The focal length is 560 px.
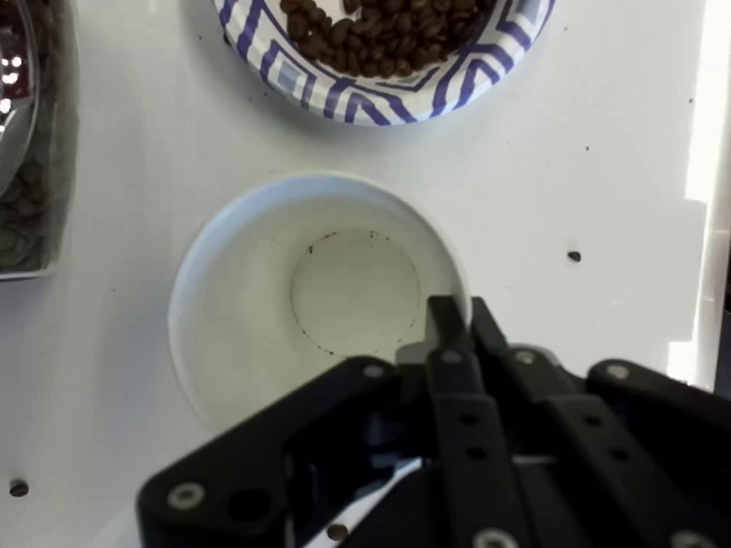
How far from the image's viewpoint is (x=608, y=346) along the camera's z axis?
0.906ft

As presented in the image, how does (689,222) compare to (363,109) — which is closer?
(363,109)

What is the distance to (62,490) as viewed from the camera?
29.0cm

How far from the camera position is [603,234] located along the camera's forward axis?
10.69 inches

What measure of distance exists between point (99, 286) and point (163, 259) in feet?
0.12

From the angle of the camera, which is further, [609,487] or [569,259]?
[569,259]

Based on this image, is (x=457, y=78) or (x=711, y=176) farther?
(x=711, y=176)

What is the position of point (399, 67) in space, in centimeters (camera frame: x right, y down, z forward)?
(1.6, -9.6, 26.0)

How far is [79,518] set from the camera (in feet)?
0.95

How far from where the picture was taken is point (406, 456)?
12.7 cm

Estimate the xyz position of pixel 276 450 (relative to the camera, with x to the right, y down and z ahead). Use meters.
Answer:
(-0.015, 0.030, 0.094)

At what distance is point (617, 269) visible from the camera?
0.895 ft

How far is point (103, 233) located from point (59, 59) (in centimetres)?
9.6

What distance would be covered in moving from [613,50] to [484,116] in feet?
0.22

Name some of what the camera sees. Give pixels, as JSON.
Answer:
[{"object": "white paper cup", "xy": [250, 297]}]

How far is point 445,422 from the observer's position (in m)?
0.10

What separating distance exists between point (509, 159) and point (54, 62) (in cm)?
19.6

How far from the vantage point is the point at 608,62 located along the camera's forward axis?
0.27 metres
